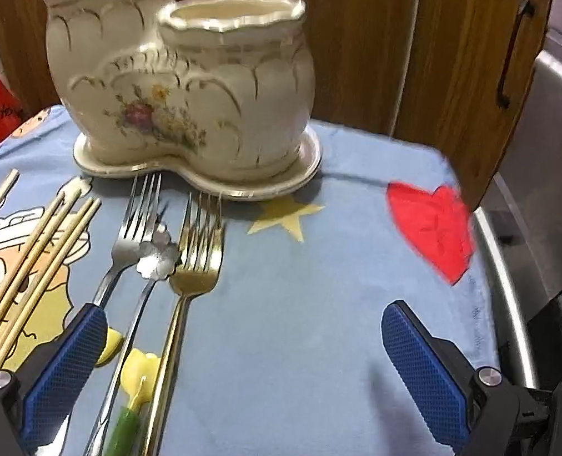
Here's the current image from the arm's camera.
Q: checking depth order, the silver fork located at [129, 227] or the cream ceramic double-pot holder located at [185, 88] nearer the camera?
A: the cream ceramic double-pot holder
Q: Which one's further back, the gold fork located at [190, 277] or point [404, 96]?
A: point [404, 96]
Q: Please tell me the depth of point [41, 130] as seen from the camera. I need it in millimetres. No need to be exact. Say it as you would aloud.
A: two hundred sixty-eight millimetres
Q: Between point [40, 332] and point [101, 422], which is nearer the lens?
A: point [101, 422]
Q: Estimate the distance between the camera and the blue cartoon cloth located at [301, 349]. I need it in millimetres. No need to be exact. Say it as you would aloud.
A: one hundred fifty-six millimetres
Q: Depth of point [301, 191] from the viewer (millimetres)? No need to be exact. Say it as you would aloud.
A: two hundred thirty millimetres
